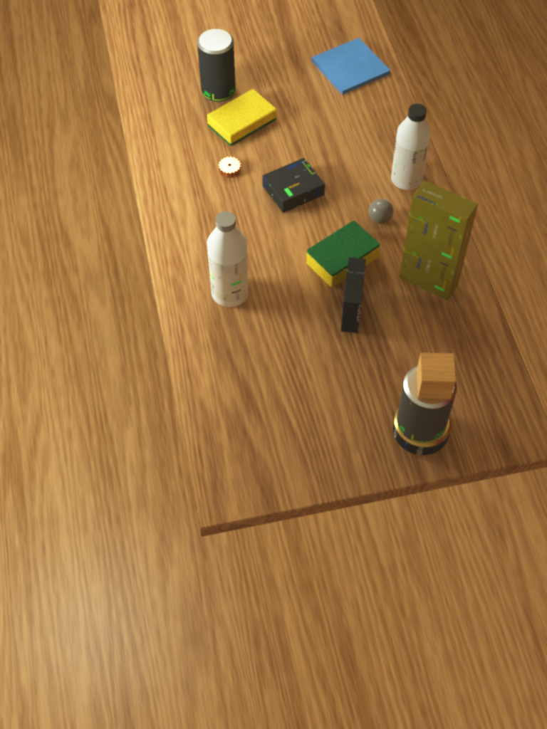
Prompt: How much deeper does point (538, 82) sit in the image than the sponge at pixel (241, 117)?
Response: 1.35 metres

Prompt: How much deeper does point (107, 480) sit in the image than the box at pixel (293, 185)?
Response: 0.70 metres

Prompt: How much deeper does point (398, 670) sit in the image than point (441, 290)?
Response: 0.56 metres

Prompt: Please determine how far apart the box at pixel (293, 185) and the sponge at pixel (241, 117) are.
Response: 0.19 metres

